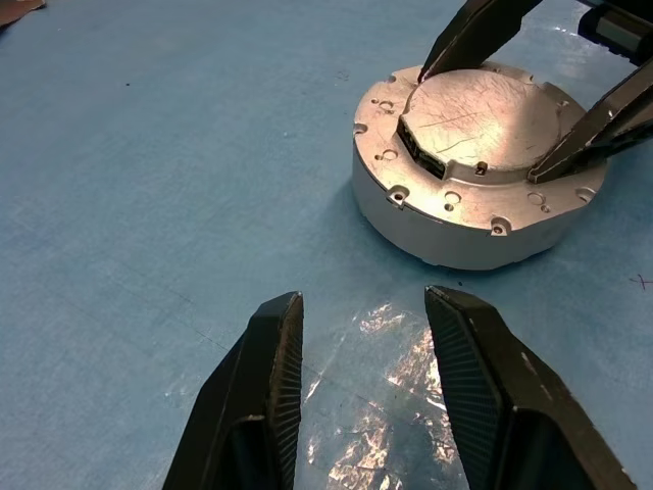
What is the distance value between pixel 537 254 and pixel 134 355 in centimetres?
15.5

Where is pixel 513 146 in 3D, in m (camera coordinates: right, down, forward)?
(0.063, -0.035, 0.135)

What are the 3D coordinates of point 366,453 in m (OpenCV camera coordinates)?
(0.011, 0.061, 0.120)

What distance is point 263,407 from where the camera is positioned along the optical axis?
64 millimetres

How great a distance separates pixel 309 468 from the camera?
0.387 ft

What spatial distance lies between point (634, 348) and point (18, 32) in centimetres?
39.3

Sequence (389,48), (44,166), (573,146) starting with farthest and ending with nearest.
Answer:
(389,48)
(44,166)
(573,146)

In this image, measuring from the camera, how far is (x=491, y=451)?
6.8 cm

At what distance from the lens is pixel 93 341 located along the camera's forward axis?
0.142 metres

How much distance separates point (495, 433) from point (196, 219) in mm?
142

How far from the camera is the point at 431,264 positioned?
15.6 centimetres

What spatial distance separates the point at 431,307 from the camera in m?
0.117

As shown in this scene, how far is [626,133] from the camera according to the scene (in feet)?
0.415

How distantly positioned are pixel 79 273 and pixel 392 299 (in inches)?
4.86

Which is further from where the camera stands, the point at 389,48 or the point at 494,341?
the point at 389,48

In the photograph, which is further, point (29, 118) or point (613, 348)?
point (29, 118)

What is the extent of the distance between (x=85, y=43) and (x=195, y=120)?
128mm

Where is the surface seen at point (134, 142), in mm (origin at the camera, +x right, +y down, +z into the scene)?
(-99, -55, 204)

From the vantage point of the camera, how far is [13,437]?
12.5cm

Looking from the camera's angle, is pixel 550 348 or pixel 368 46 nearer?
pixel 550 348

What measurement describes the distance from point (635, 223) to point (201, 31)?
10.48 inches

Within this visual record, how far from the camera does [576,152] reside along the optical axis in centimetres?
12.9

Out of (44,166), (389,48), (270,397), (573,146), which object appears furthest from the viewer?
(389,48)
